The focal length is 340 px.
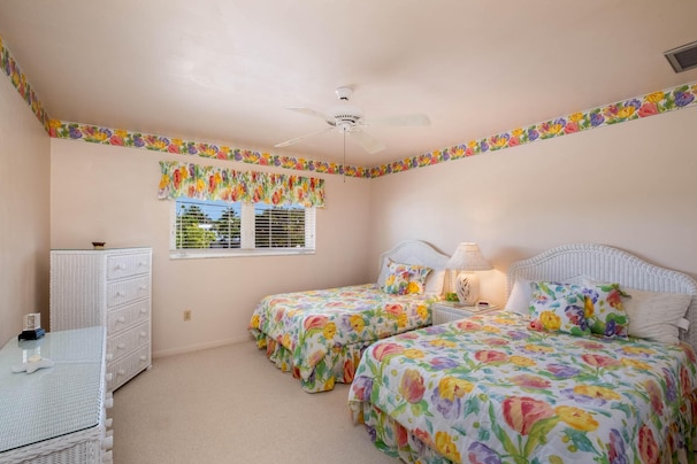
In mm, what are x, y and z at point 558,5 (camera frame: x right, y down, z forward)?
(995, -1075, 1605)

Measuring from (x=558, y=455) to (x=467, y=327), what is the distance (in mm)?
1408

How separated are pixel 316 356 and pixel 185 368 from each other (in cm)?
148

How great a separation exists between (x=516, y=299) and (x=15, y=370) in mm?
3469

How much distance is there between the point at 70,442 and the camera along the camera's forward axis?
1.11m

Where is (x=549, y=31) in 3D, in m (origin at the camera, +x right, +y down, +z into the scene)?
(1.07, -1.07, 1.81)

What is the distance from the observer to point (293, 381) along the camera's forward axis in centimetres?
314

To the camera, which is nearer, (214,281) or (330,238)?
(214,281)

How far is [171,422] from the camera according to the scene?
2.47 m

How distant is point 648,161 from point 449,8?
2.22 m

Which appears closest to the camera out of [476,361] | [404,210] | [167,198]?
[476,361]

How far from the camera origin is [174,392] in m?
2.92

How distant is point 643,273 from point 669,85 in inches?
56.0

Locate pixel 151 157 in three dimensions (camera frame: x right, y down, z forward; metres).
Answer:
(-2.13, -0.80, 3.70)

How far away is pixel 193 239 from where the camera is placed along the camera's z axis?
4002 millimetres

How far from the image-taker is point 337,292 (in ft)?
13.9

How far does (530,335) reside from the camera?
2476 millimetres

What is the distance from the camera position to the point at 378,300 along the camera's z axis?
380cm

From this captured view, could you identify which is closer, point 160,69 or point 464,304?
point 160,69

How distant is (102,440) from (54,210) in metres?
2.81

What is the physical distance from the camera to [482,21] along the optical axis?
5.68 feet

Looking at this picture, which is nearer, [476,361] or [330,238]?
[476,361]

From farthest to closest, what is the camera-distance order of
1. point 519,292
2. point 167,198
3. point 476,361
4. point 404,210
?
point 404,210
point 167,198
point 519,292
point 476,361
